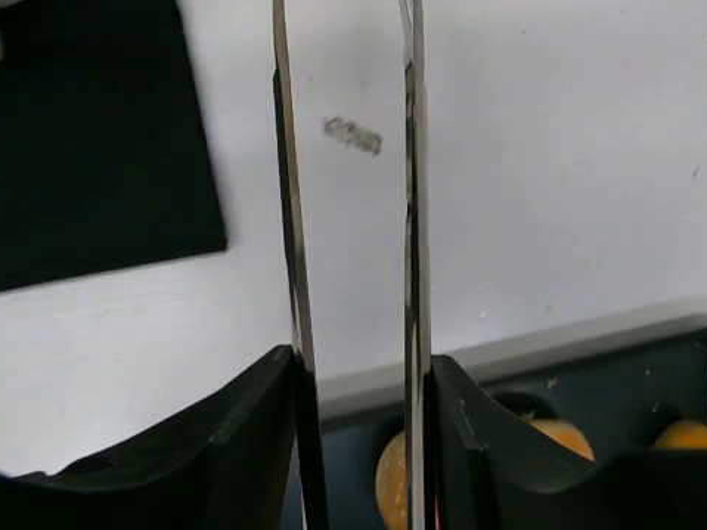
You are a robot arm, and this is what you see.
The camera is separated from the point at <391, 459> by 0.30 metres.
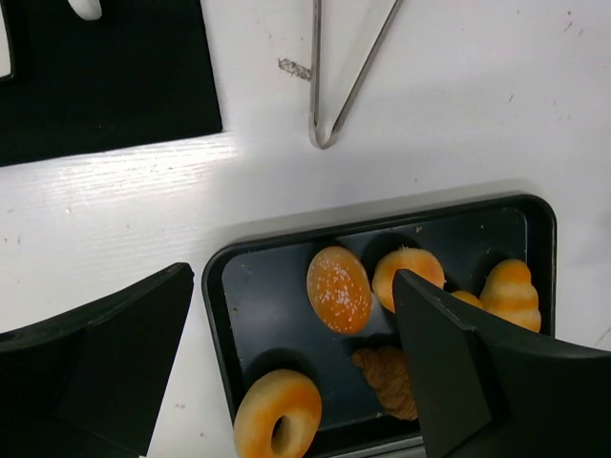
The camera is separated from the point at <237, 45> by 0.31 metres.
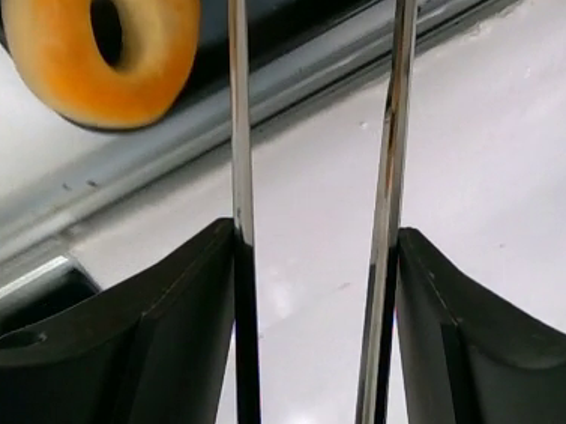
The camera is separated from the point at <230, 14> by 0.30 metres.
